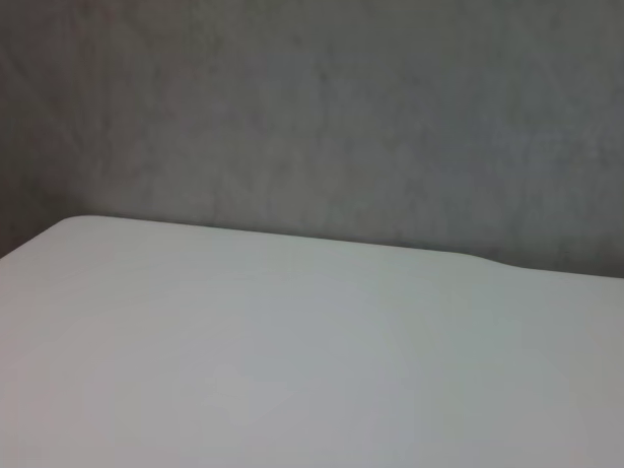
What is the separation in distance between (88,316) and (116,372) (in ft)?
0.241

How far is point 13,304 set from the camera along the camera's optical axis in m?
0.415

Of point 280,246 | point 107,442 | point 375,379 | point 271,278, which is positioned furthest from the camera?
point 280,246

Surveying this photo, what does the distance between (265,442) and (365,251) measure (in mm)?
293

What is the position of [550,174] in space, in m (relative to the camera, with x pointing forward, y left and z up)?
(0.574, -0.219, 0.055)

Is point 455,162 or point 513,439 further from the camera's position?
point 455,162

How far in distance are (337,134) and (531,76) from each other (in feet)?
0.572

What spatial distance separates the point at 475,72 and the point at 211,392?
36.3 cm

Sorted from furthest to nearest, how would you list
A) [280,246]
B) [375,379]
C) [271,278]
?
[280,246] → [271,278] → [375,379]

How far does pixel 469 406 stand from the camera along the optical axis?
348 millimetres

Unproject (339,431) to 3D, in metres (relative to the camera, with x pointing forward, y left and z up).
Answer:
(0.316, -0.014, -0.101)

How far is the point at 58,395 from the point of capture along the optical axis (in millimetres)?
326

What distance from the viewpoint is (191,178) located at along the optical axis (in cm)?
59.4

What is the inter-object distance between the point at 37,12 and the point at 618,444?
551 mm

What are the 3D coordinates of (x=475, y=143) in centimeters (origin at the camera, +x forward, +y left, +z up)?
(56.6, -14.9, 8.2)

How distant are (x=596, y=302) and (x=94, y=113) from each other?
18.39 inches

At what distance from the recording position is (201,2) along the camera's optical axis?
535 millimetres

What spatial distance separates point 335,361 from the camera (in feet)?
1.247

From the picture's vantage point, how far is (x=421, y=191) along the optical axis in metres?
0.587

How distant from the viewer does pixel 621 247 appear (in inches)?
23.62

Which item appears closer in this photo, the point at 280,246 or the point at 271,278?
the point at 271,278

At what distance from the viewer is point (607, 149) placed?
1.849 feet

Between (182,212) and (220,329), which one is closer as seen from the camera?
(220,329)
